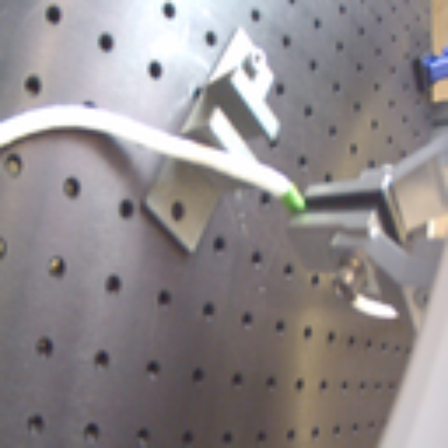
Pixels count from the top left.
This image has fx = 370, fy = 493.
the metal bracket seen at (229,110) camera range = 162 mm
